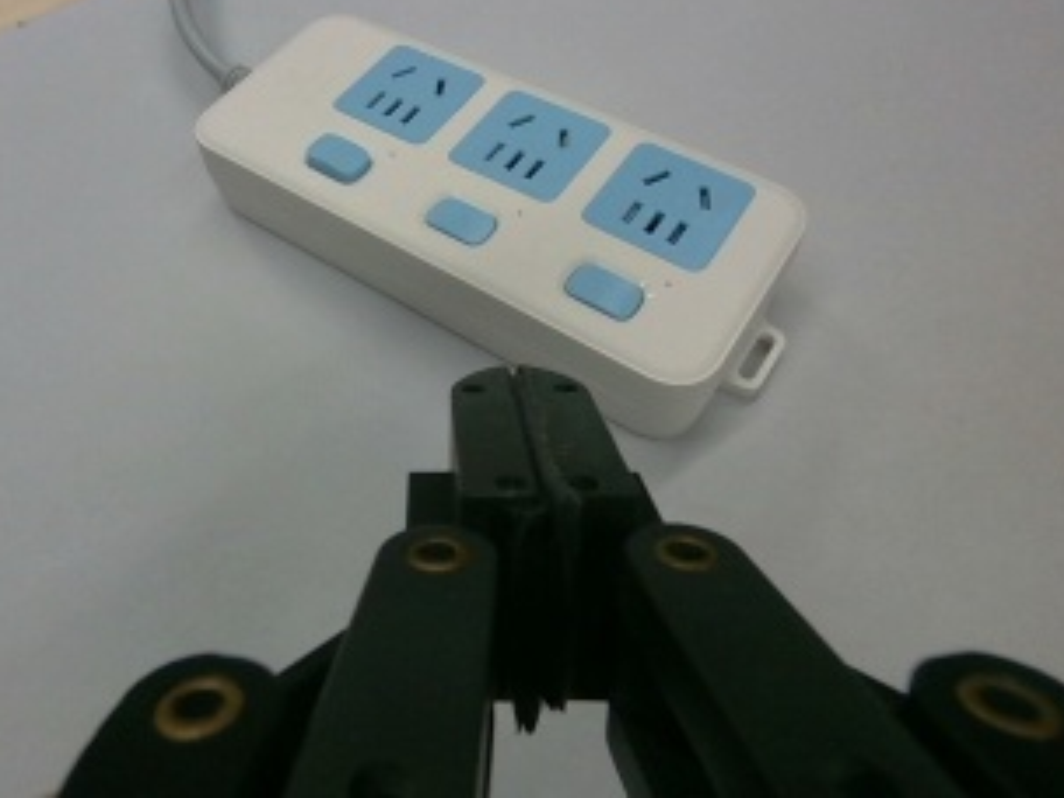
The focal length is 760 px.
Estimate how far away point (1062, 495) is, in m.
0.179
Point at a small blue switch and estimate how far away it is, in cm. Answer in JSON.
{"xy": [341, 159], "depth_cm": 20.9}
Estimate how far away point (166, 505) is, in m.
0.193
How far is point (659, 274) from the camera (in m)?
0.184
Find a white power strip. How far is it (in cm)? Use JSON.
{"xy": [593, 246], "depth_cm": 19.0}
